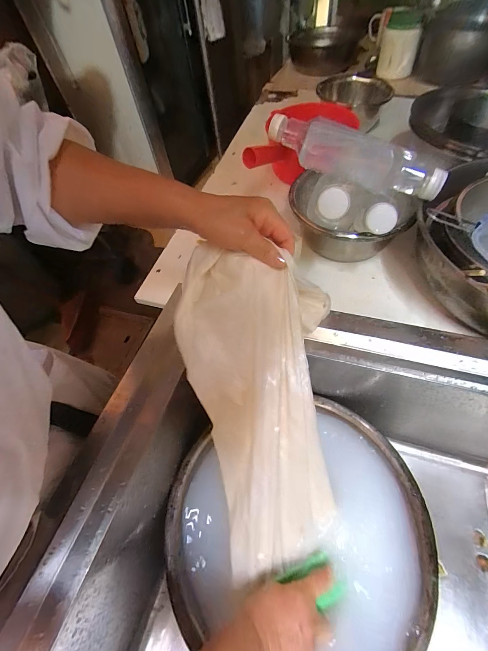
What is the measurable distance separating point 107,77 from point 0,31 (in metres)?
0.438

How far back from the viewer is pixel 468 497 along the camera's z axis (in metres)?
0.485

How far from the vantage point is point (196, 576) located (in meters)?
0.386

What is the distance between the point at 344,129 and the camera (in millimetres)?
443

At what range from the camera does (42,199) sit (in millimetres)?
265

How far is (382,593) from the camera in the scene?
0.357 m

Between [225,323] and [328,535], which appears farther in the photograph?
[328,535]

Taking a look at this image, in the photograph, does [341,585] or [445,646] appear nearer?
[341,585]

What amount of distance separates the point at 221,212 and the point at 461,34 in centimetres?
104.9

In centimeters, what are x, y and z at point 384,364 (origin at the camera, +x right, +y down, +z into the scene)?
(17.8, 4.9, 36.7)

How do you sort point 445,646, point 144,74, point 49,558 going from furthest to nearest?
point 144,74 > point 445,646 > point 49,558

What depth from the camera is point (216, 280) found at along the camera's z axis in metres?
0.322

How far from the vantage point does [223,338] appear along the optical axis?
334 millimetres

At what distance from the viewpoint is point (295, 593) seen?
34.5cm

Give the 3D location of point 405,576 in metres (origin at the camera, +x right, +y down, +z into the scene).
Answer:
(0.195, 0.301, 0.360)

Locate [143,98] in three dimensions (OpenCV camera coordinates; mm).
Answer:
(-520, -1178, 1465)

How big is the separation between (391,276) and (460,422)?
0.247m

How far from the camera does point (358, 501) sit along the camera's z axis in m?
0.412

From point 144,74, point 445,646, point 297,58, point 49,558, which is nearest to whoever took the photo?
point 49,558

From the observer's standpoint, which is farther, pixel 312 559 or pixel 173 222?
pixel 312 559

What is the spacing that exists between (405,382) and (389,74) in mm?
1145

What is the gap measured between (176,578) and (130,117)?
184.5 centimetres
